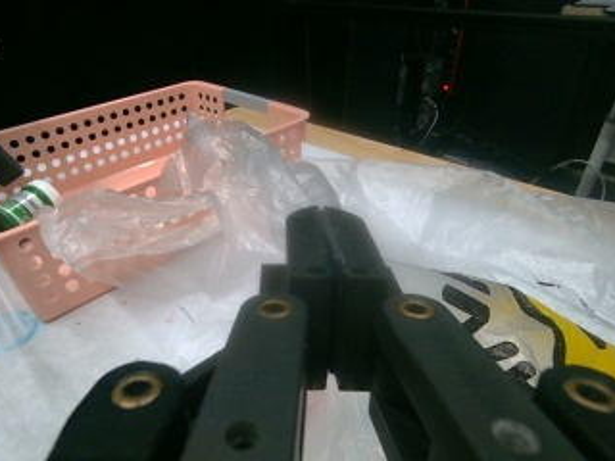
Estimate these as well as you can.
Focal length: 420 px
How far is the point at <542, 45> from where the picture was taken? Roughly 158.1 centimeters from the viewpoint.
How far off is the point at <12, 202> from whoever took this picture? Depth: 36.6 centimeters.
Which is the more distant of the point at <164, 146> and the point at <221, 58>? The point at <221, 58> is the more distant one.
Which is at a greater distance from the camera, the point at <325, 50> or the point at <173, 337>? The point at <325, 50> is the farther one.
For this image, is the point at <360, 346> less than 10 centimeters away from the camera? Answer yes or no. Yes.
